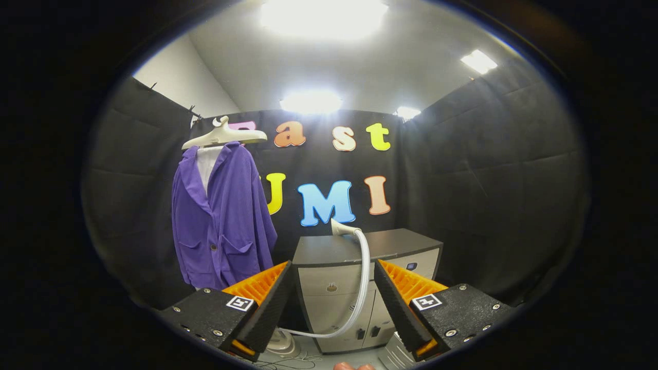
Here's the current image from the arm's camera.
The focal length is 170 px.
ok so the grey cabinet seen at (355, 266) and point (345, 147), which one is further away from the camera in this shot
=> Point (345, 147)
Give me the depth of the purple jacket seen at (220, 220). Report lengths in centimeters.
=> 43.1 cm
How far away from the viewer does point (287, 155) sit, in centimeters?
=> 113.8 cm
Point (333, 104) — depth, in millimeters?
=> 3261 mm
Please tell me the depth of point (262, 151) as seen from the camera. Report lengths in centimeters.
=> 110.0 cm
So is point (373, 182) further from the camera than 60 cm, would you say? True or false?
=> True
